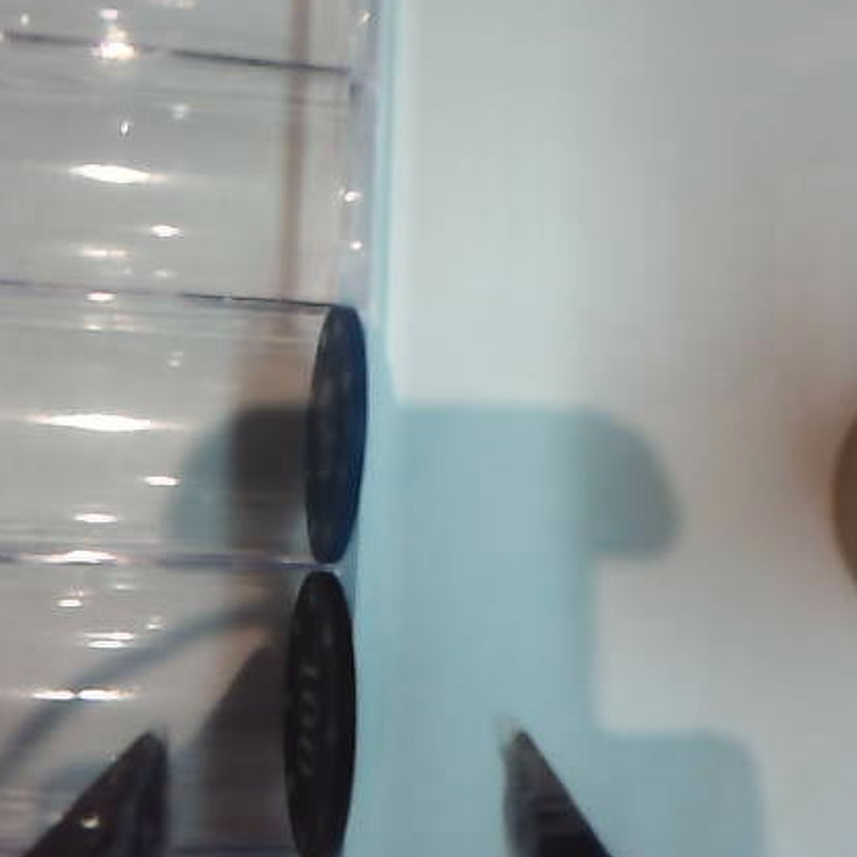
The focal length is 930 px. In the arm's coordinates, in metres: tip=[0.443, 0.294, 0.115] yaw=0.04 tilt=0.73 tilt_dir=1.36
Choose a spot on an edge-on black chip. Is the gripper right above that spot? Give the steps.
Edge-on black chip: at (317, 701)
Spot straight below the gripper: (312, 682)
Gap right in the image ≈ 0.001 m
Gap up in the image ≈ -0.003 m
Image right, in the arm's axes = (cos(yaw), sin(yaw)) = (cos(0.04), sin(0.04)) = (0.999, 0.040)
Image up, in the arm's axes = (-sin(yaw), cos(yaw)) = (-0.040, 0.999)
Move = gap right × image right + gap up × image up = 0.001 × (0.999, 0.040) + (-0.003) × (-0.040, 0.999) = (0.001, -0.003) m
Goal = tip + move = (0.443, 0.294) + (0.001, -0.003) = (0.444, 0.291) m
Distance to move = √(0.001² + (-0.003)²) = 0.003 m
Lined up (within 0.02 m)? 0.003 < 0.02, so yes
